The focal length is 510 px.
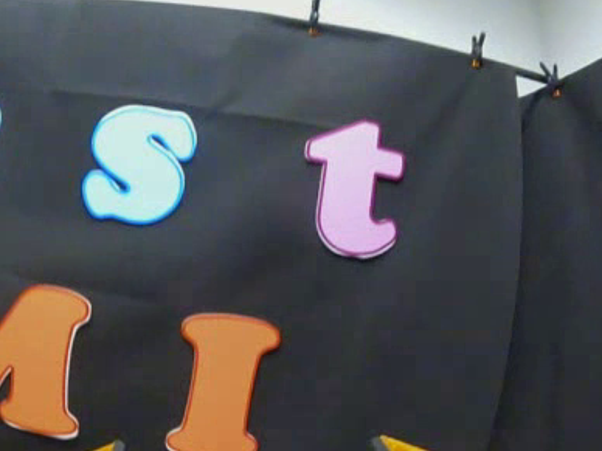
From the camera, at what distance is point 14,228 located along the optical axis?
593 millimetres

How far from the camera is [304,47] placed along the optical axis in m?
0.71

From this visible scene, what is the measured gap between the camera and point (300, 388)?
63.1 cm

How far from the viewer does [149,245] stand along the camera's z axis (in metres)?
0.62

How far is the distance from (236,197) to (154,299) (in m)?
0.18

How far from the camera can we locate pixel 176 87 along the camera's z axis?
2.167 ft

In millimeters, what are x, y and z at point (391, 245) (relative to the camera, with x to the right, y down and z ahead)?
(123, 28, 678)

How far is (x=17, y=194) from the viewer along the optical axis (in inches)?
23.74

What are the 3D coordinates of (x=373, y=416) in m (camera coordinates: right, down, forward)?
(0.103, 0.284, 0.635)

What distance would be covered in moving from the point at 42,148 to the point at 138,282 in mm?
247

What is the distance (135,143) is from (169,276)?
0.20 meters

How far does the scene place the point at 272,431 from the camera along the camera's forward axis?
24.36 inches

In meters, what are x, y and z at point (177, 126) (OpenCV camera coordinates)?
(-0.156, -0.150, 0.643)

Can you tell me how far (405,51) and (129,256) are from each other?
51.8 cm

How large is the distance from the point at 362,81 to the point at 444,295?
1.175ft

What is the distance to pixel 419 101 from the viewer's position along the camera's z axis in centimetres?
71.9

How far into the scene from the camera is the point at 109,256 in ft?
2.00

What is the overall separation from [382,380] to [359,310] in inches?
4.35
